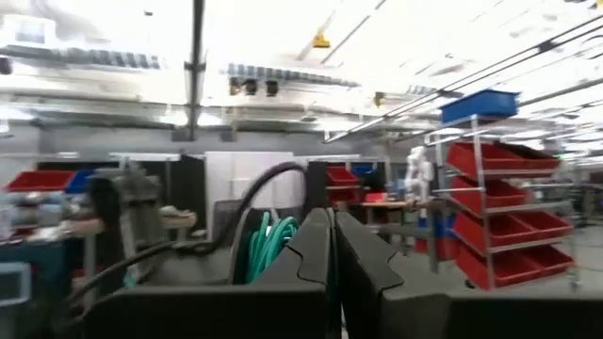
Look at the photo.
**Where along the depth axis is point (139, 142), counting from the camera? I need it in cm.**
The depth is 511.7 centimetres.

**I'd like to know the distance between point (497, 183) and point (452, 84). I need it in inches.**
Somewhere around 93.8 inches.

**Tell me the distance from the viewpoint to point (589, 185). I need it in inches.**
The camera is 192.0 inches from point (589, 185).

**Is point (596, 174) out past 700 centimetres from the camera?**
Nope.

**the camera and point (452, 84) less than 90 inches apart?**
Nope.

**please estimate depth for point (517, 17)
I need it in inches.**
About 131.3 inches from the camera.

